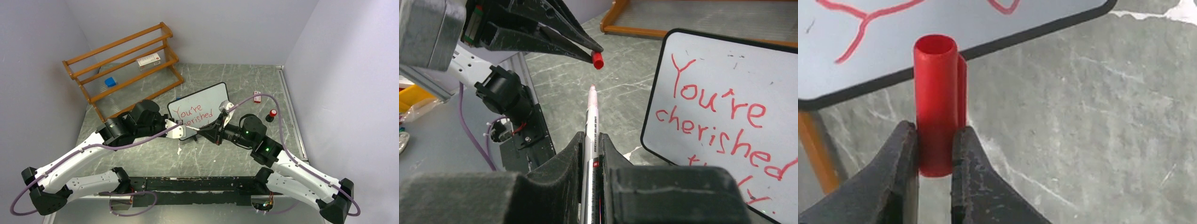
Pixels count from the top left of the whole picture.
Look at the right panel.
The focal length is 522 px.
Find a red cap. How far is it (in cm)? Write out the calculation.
Location: (937, 98)
Endpoints: (916, 106), (965, 104)
Span in the image = sqrt((965 - 916)^2 + (106 - 104)^2) = 49 px
Real span: about 1.3 cm
Distance = focal length * real span / span in the image = 522 * 1.3 / 49 = 13.8 cm
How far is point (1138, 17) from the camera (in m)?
0.333
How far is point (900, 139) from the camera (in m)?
0.126
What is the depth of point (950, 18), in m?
0.276
